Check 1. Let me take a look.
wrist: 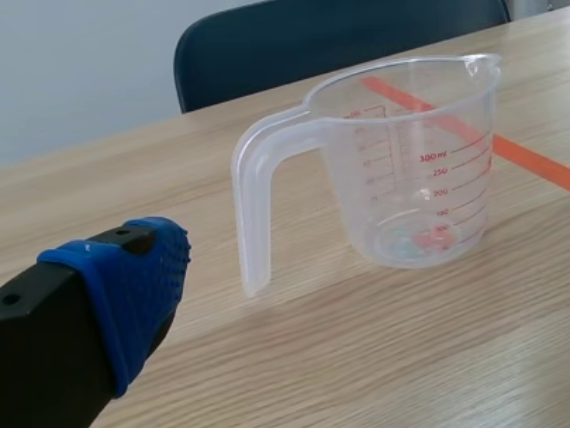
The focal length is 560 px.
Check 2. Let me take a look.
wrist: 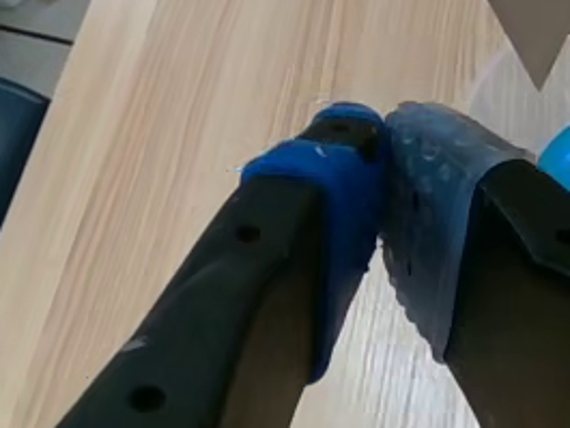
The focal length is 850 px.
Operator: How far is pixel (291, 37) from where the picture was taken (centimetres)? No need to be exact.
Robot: 48
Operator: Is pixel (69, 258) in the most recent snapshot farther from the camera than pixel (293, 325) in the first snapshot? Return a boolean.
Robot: true
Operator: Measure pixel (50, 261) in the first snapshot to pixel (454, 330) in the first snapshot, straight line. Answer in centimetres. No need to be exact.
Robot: 18
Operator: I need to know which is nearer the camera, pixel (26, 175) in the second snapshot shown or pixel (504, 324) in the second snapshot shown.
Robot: pixel (504, 324) in the second snapshot shown
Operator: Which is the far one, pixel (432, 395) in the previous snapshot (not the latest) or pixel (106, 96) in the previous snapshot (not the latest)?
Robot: pixel (106, 96) in the previous snapshot (not the latest)
